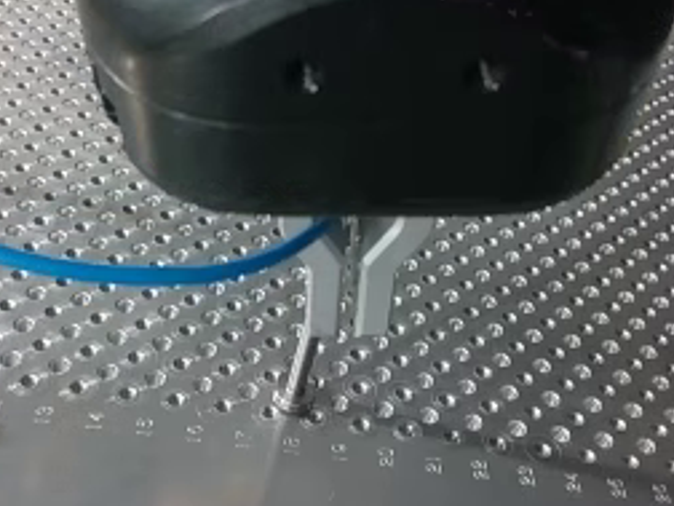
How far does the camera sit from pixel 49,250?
About 0.384 m.

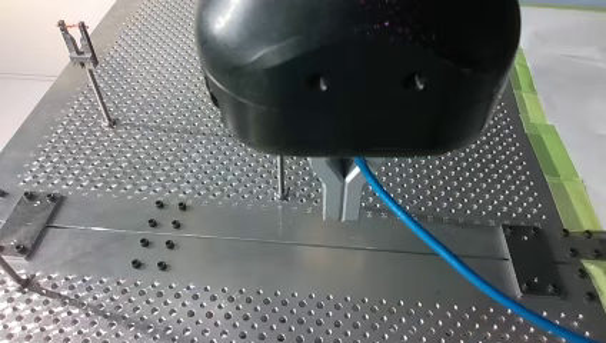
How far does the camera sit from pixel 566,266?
About 0.530 m.

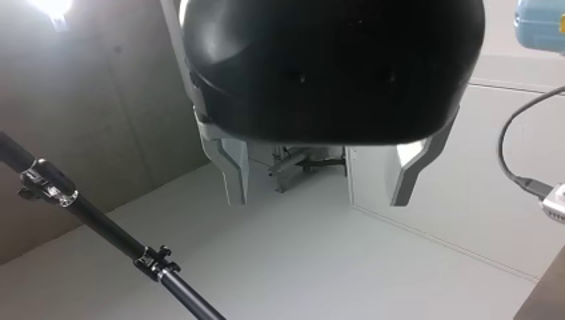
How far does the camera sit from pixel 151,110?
About 2.446 m.

